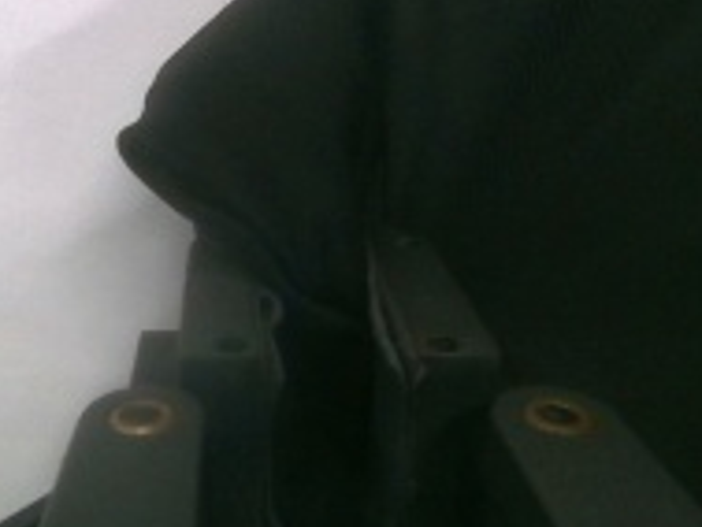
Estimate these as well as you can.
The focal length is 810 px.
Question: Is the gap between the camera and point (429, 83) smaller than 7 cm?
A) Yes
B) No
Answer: B) No

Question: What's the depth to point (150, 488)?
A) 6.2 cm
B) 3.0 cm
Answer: A) 6.2 cm

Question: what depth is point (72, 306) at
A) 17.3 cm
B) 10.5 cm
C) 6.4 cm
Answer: B) 10.5 cm

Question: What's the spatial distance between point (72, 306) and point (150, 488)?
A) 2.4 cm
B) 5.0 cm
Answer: B) 5.0 cm

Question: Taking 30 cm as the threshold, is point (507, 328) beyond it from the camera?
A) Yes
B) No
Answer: B) No

